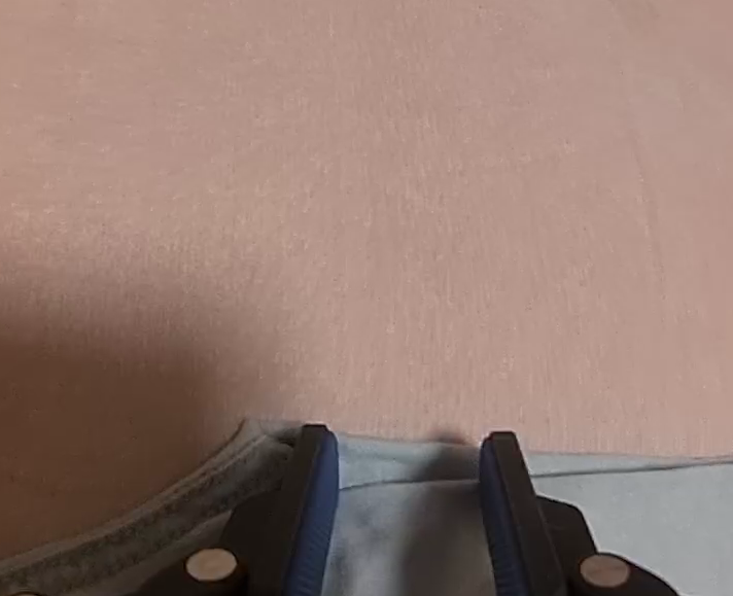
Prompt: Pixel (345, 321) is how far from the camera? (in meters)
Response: 0.122 meters

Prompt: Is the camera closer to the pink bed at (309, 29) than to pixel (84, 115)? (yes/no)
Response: No

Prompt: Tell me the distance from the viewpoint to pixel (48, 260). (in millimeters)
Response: 104 millimeters

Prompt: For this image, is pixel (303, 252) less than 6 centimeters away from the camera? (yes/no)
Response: No

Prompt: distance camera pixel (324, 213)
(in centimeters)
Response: 12.9 centimeters

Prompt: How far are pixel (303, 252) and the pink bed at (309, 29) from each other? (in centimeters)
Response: 6.0 centimeters

